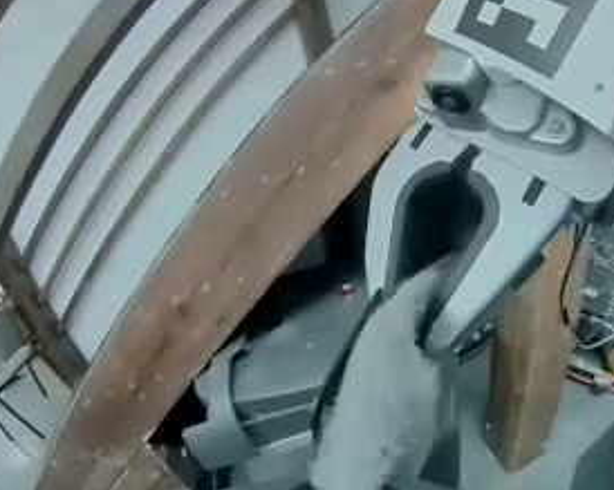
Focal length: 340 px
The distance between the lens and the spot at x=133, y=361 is 0.657 m.
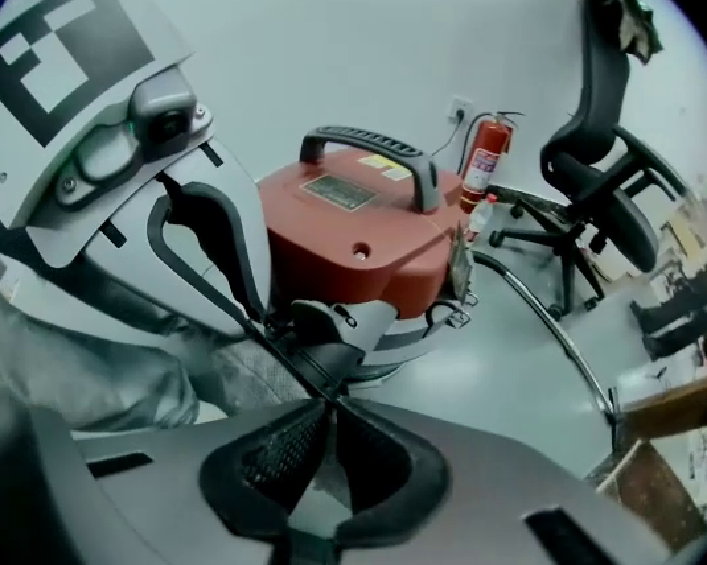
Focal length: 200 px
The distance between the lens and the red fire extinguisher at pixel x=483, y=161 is 0.716 m.
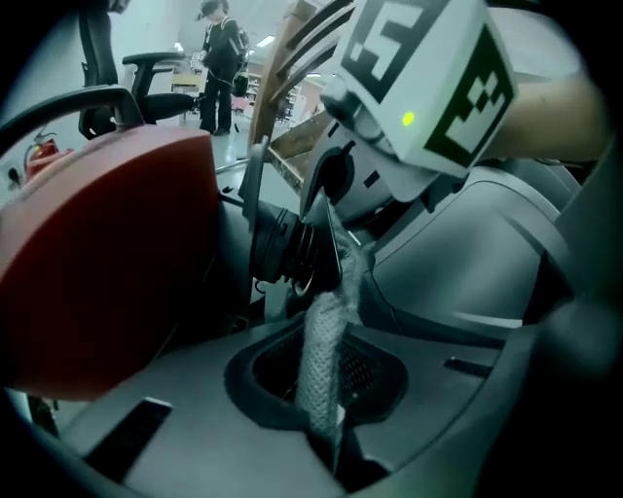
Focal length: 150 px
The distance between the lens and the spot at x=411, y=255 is 0.358 m.
